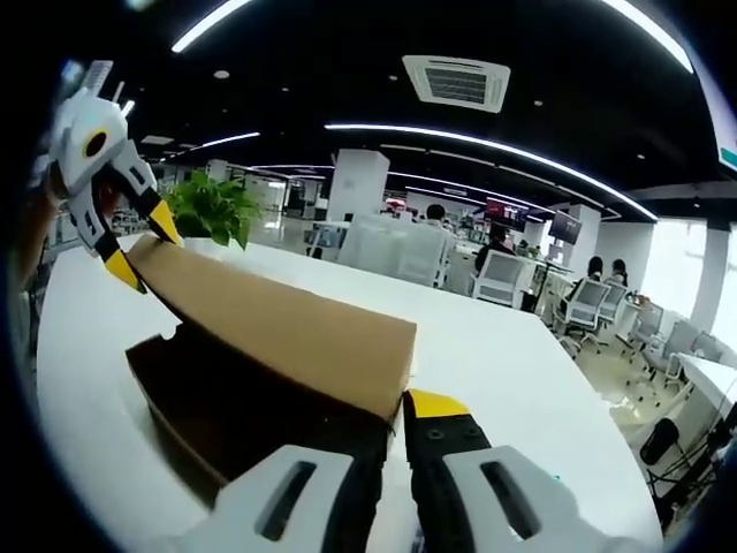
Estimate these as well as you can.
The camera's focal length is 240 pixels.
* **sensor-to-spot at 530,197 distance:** 4.9 m
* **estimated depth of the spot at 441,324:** 0.7 m
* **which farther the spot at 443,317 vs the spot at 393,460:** The spot at 443,317
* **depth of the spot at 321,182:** 5.5 m
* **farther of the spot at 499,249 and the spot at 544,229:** The spot at 544,229
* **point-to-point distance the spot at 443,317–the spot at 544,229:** 5.4 m
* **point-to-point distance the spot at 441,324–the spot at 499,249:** 2.1 m
